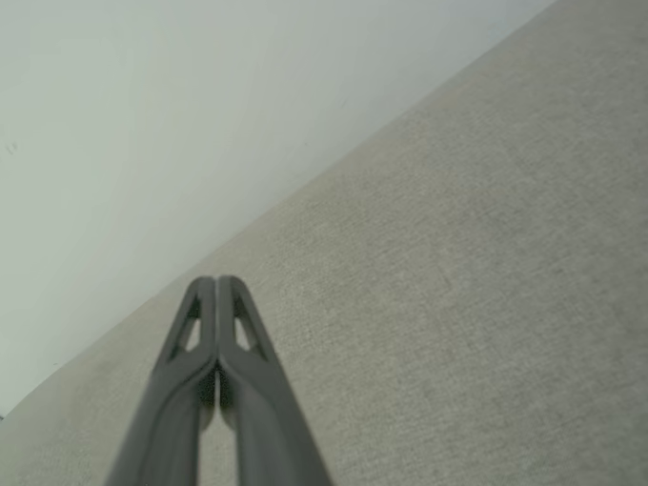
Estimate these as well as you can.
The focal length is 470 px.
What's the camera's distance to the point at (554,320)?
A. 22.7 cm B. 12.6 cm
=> A.
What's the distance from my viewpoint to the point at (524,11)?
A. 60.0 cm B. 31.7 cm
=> A.
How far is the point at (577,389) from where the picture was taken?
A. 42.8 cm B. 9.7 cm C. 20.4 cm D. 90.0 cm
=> C.
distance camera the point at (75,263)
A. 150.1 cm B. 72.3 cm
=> B.
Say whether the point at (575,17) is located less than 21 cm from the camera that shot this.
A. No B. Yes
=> A.
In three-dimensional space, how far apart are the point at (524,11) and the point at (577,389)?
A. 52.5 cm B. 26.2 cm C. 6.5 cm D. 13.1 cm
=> A.
